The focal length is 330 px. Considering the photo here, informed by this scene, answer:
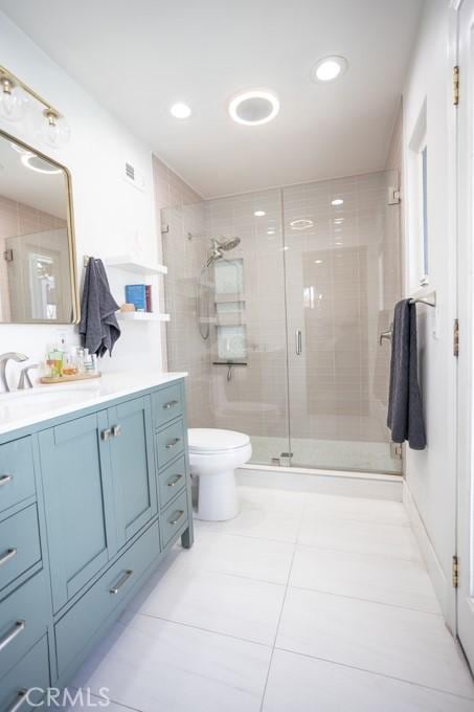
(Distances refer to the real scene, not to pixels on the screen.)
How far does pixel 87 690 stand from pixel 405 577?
1.30 meters

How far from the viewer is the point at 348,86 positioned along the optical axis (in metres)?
1.87

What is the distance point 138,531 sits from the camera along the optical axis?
1281 millimetres

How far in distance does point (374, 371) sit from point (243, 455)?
1.45 m

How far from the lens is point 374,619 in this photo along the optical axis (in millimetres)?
1263

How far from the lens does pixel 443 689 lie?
101cm

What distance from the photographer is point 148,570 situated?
1.34 meters

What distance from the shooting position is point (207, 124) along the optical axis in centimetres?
214

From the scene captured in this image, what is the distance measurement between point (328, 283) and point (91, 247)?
6.40 feet

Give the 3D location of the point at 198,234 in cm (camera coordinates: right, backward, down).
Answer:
(-35, -300, -111)

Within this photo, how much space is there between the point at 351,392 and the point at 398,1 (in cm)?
241

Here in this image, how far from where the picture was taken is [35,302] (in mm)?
1510

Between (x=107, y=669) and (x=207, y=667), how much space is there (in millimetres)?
340

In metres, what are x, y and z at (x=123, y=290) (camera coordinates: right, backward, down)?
(-0.72, -2.11, -0.42)

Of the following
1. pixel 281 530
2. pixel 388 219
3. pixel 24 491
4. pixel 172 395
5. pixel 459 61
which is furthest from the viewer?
pixel 388 219

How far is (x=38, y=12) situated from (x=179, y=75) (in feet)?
2.11

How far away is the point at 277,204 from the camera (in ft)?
9.32

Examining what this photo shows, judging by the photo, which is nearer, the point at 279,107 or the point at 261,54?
the point at 261,54

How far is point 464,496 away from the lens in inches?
42.1

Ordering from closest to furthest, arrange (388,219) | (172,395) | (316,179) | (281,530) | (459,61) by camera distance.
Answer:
(459,61) < (172,395) < (281,530) < (388,219) < (316,179)

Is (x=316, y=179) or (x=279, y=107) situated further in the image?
(x=316, y=179)

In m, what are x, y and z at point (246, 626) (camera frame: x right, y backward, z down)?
(0.04, -1.25, 1.02)

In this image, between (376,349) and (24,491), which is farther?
(376,349)
